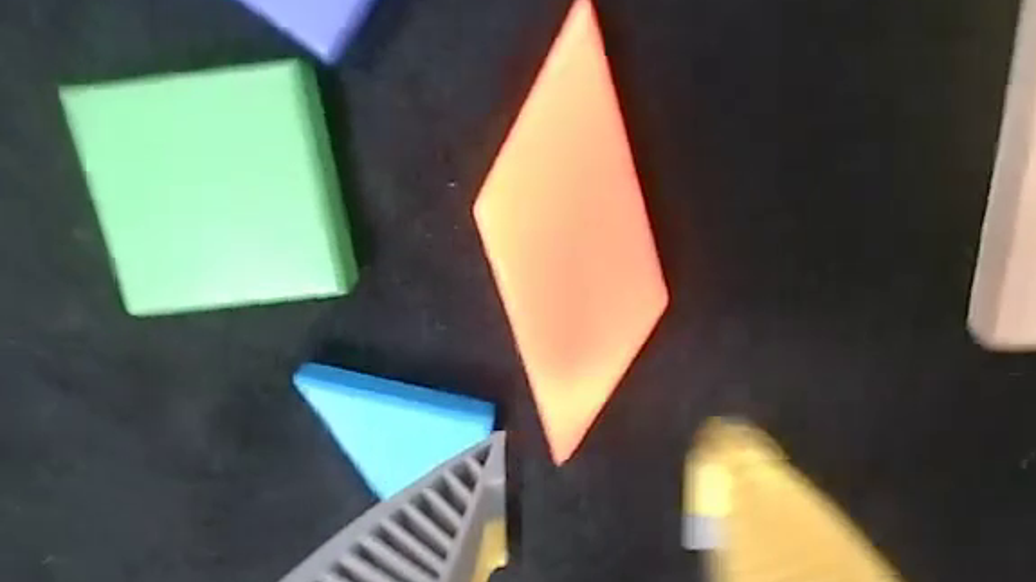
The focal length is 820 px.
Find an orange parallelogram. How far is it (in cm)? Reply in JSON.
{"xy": [573, 227], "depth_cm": 12.5}
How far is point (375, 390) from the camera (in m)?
0.139
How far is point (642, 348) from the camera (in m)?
0.141
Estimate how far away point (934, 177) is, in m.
0.130
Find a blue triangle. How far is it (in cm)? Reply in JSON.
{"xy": [388, 422], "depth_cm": 13.8}
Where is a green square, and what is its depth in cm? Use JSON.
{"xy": [213, 182], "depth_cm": 11.9}
